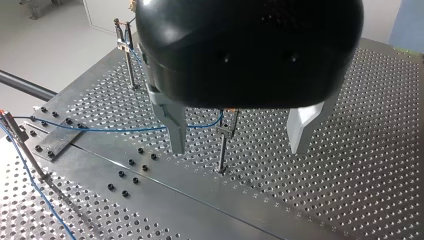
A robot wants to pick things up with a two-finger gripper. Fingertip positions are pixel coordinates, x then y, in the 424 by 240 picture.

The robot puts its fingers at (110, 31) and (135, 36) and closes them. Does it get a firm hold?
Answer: Yes

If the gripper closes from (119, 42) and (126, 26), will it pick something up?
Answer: Yes

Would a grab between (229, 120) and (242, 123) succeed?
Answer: Yes

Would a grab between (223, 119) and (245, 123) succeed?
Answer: Yes

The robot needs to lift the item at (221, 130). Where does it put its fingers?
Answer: [[228, 118], [244, 122]]

